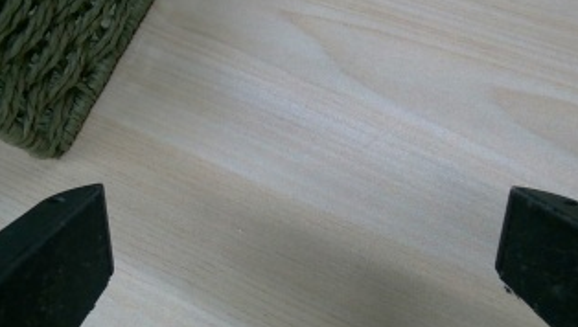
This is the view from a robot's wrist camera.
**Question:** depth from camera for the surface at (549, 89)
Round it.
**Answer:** Around 15 centimetres

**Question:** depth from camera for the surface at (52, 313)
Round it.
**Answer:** Around 7 centimetres

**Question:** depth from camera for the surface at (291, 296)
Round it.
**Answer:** Around 14 centimetres

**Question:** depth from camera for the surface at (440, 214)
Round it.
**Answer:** Around 14 centimetres

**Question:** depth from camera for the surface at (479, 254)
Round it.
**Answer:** Around 14 centimetres

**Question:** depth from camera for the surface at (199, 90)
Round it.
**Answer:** Around 16 centimetres

